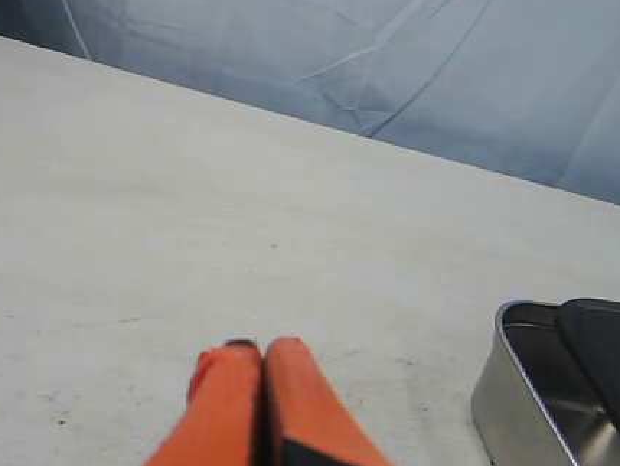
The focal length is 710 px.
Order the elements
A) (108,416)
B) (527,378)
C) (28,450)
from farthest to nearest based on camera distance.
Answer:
(527,378) → (108,416) → (28,450)

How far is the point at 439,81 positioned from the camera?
75.3cm

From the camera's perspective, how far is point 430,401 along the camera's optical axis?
0.414 meters

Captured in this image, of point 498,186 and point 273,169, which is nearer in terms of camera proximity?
point 273,169

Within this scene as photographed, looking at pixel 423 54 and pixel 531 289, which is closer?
pixel 531 289

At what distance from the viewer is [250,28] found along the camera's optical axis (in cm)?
70.8

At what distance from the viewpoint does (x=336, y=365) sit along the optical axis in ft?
1.354

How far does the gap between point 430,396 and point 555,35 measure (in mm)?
460

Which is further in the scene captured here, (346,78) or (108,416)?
(346,78)

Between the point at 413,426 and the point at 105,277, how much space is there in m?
0.191

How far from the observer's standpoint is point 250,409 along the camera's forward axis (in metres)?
0.093

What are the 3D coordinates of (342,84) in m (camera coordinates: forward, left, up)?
(0.750, -0.034, 0.157)

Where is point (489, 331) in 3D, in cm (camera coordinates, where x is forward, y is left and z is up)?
(49.5, -12.0, -6.6)

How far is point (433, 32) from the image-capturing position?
0.723 m

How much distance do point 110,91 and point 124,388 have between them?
350 mm

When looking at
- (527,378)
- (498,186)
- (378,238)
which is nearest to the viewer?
(527,378)

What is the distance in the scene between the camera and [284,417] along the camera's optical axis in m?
0.091

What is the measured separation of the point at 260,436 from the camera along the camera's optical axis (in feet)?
0.329

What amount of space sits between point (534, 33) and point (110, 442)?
593 mm

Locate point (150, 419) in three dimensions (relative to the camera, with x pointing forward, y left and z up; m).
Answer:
(0.336, 0.076, -0.088)

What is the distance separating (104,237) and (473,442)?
247mm

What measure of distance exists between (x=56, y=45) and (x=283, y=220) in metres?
0.400

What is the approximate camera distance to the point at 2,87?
56.0 cm
